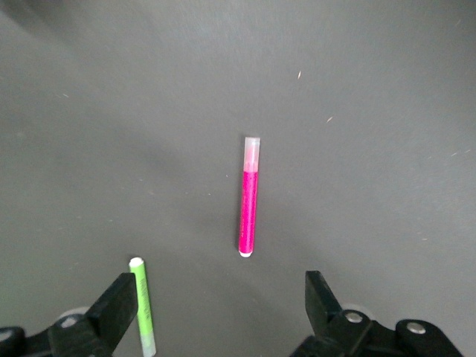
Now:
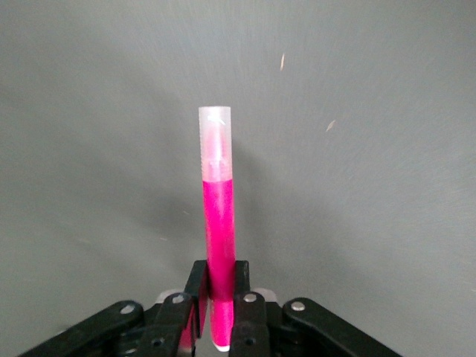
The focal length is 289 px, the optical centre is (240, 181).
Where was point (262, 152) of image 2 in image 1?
[282, 135]
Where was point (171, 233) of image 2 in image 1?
[213, 190]
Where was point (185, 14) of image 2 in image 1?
[235, 38]
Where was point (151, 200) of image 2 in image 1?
[201, 166]
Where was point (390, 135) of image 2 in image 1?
[370, 128]
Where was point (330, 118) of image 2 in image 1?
[330, 114]
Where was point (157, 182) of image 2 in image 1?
[206, 153]
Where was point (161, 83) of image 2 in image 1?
[215, 84]
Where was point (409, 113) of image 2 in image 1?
[384, 113]
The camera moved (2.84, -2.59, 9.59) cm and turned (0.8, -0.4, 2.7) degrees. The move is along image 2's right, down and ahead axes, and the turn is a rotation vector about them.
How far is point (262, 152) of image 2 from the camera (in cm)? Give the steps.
Match in image 1: (282, 135)
Lens distortion: small
Corrected for the turn = (282, 135) rotated by (-0.8, 0.4, -2.7) degrees = (282, 137)
Parallax in x = 282 − 262 = 20 px
Pixels from centre = 282 − 240 = 42 px
Depth = (focal length × move right − pixels from centre × move ahead) / parallax = (289 × 2.84 − 42 × 9.59) / 20 = (820.76 − 402.78) / 20 = 417.98 / 20 = 20.9 cm
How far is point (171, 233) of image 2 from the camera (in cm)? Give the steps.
Match in image 1: (213, 190)
Lens distortion: small
Corrected for the turn = (213, 190) rotated by (-0.8, 0.4, -2.7) degrees = (216, 195)
Parallax in x = 216 − 171 = 45 px
Pixels from centre = 216 − 240 = -24 px
Depth = (focal length × move right − pixels from centre × move ahead) / parallax = (289 × 2.84 − (-24) × 9.59) / 45 = (820.76 − (-230.16)) / 45 = 1050.92 / 45 = 23.4 cm
